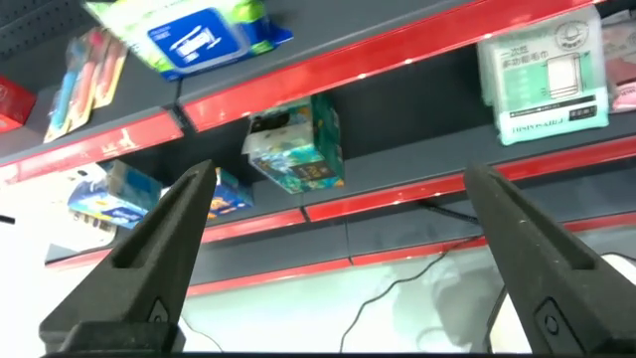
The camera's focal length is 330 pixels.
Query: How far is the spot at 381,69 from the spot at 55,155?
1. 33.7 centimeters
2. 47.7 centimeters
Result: 2
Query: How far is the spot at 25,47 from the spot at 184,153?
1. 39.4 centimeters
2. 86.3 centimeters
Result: 1
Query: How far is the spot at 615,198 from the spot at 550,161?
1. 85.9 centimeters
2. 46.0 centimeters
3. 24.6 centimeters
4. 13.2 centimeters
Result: 2
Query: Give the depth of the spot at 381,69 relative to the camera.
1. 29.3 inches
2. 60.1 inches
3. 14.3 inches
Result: 3
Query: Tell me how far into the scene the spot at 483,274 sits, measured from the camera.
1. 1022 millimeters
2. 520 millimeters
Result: 1
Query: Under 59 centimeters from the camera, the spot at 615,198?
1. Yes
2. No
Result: 2
